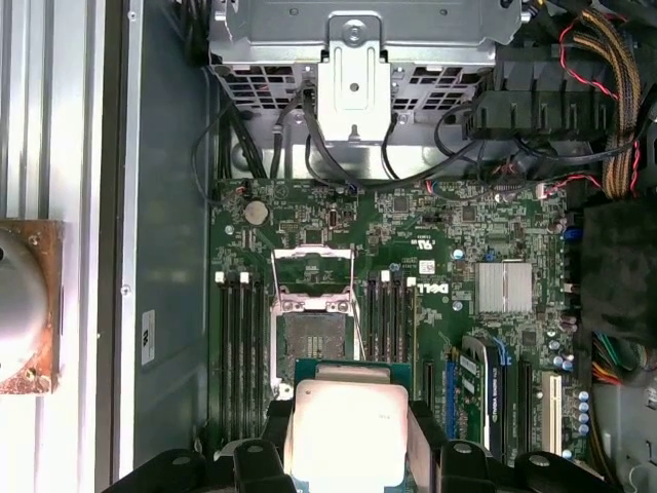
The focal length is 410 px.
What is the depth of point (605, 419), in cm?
33.2
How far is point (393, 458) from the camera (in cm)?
14.9
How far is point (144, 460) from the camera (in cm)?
22.9
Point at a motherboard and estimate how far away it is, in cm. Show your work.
Location: (416, 277)
Opposite edges: (209, 319), (566, 323)
Size in the image = √((566 − 209)² + (323 − 319)²) = 357 px
Physical size ≈ 30.2 cm
Depth = focal length × physical size / size in the image = 410 × 30.2 / 357 = 34.7 cm
